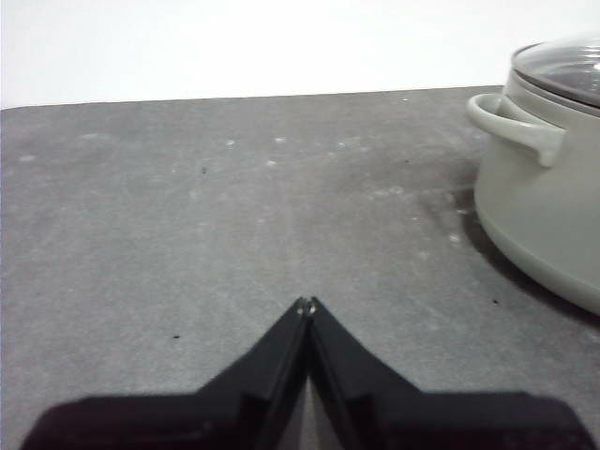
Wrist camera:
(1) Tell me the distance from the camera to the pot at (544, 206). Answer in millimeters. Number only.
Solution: 267
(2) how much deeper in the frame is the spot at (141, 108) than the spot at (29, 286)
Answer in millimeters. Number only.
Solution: 353
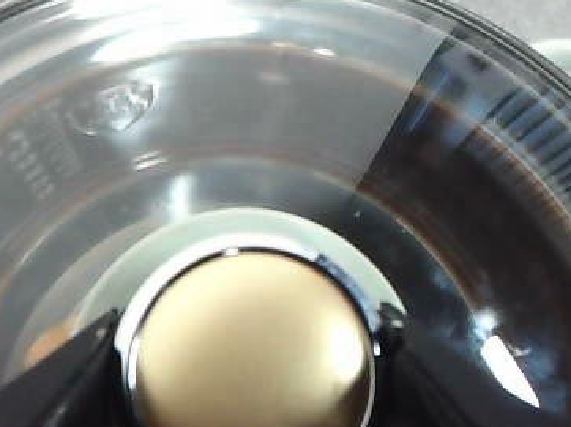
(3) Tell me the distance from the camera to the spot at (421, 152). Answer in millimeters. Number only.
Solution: 212
